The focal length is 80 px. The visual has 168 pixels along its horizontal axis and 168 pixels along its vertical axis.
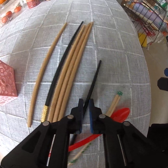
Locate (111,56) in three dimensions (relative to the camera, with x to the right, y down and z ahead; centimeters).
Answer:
(5.5, -5.6, 14.5)

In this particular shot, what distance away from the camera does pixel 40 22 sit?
0.144m

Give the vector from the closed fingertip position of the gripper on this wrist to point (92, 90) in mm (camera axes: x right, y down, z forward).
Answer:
(11, -19, 0)

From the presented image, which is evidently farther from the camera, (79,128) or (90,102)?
(90,102)

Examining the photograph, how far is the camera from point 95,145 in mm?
117

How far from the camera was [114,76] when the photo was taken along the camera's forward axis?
0.139 metres

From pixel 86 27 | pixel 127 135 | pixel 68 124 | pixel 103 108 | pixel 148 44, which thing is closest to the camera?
pixel 127 135

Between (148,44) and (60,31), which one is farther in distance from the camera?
(148,44)

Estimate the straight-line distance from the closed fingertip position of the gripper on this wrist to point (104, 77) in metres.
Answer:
0.054

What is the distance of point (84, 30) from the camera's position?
0.148 meters

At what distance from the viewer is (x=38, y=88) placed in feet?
0.405

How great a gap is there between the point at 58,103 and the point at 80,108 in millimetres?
44

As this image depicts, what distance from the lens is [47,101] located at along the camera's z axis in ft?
0.386

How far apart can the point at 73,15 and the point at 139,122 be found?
315 mm

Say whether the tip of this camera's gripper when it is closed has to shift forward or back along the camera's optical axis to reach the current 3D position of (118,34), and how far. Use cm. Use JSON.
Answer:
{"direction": "forward", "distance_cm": 2.7}

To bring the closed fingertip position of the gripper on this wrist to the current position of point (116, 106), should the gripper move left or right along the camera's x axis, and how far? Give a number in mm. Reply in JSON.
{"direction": "right", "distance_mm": 56}

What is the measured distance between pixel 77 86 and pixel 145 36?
481mm

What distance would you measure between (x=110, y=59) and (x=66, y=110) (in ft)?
0.404

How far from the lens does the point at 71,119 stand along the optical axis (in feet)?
0.250

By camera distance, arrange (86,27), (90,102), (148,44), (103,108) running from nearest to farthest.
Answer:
(90,102) → (103,108) → (86,27) → (148,44)

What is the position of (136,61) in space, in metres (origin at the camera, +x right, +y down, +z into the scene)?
(0.121, -0.051, 0.150)

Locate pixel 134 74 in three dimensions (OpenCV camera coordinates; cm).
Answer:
(10.8, -1.9, 14.4)

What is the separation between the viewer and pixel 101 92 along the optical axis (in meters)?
0.133

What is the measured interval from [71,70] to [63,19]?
0.148 metres

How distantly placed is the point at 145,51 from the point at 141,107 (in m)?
0.510

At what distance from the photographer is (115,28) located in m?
0.161

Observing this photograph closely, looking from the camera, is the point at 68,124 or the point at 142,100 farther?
the point at 142,100
